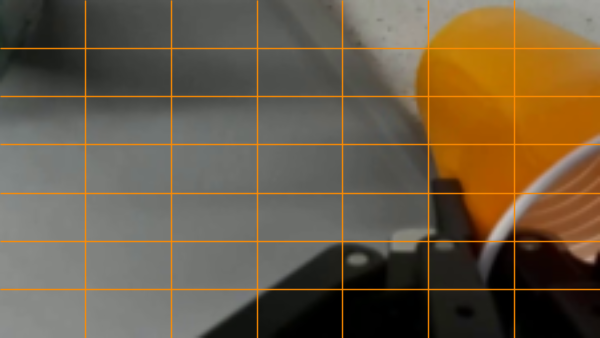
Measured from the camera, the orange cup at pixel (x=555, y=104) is 134 mm away.
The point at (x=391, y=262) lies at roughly 130 mm from the camera.
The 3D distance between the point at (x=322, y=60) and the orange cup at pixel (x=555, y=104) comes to 147 mm.
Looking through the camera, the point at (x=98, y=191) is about 293 mm away.
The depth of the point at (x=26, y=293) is 317 mm.
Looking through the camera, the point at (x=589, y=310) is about 96 mm away.
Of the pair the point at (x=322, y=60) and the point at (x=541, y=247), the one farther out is the point at (x=322, y=60).
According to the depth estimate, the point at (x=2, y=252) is 305 mm from the camera.
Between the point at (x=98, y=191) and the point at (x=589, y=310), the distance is 244 mm.
